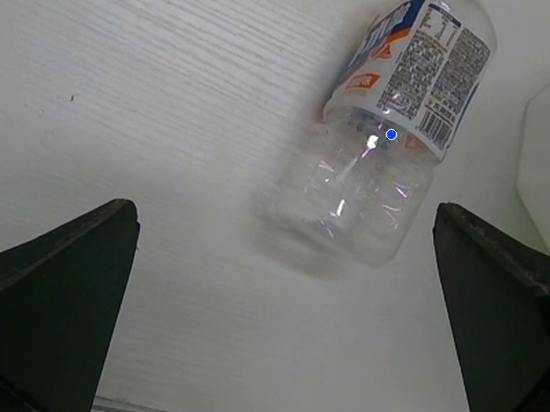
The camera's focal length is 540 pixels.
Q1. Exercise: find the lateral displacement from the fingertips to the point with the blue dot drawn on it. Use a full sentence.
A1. I need to move sideways to line up with the point with the blue dot drawn on it, and the move is 50 mm right.

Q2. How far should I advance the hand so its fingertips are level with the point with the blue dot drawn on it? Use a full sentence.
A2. In the pointing direction, the distance still to close between the jaws and the point with the blue dot drawn on it is 101 mm.

